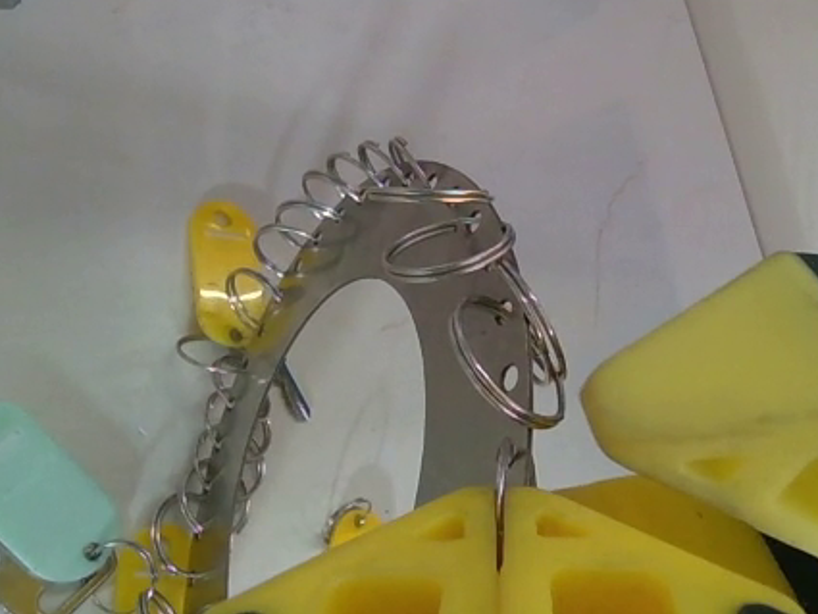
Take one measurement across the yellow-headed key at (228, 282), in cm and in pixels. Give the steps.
Actual size ~ 4.7 cm
Endpoints: (222, 202), (234, 347)
Size in the image = sqrt((234 - 222)**2 + (347 - 202)**2) = 145 px
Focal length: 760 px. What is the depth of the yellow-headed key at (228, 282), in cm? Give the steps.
Distance = focal length * actual size / size in the image = 760 * 4.7 / 145 = 24.6 cm
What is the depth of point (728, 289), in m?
0.107
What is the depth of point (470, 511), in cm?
8.4
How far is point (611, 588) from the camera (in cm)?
7.2
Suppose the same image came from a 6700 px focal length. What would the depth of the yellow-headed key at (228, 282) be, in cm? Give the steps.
Distance = focal length * actual size / size in the image = 6700 * 4.7 / 145 = 217.2 cm
